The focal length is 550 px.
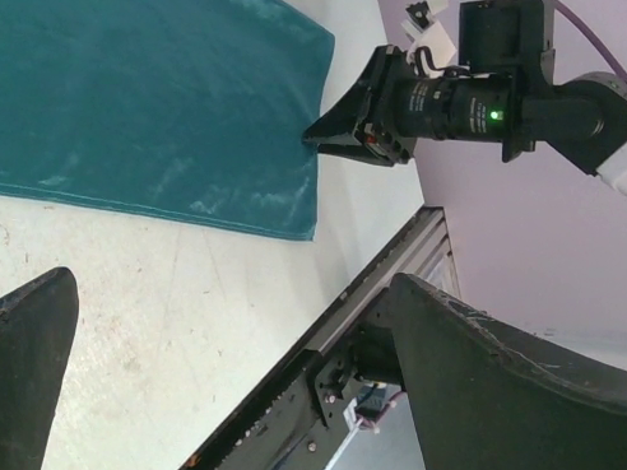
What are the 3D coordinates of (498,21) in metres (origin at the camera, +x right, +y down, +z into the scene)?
(0.149, -0.175, 0.466)

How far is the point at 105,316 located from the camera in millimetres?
390

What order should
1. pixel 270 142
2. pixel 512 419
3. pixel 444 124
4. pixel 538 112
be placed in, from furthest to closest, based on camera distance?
pixel 270 142, pixel 444 124, pixel 538 112, pixel 512 419

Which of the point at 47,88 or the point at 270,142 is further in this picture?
the point at 270,142

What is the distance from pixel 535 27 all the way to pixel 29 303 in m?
0.458

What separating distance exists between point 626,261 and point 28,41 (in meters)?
0.774

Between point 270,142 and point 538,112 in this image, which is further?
point 270,142

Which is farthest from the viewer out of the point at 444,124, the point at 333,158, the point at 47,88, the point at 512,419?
the point at 333,158

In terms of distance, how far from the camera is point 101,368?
387mm

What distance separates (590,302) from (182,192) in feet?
2.139

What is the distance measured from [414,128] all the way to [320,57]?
0.529 feet

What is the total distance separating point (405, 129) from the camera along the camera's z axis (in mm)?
535

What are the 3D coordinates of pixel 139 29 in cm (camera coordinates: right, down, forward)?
(-13.8, -16.3, 41.5)

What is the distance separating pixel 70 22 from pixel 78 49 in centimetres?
1.9

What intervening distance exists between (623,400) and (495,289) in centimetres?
88.2

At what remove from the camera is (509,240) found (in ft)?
2.832

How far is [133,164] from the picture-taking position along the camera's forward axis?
16.09 inches

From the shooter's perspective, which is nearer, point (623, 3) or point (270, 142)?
point (270, 142)

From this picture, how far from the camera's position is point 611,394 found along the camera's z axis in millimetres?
74

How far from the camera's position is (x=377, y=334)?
66.0 cm

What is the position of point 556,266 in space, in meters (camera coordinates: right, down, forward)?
(0.345, 0.045, 0.847)

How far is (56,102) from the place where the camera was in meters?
0.355

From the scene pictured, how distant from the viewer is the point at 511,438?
89mm
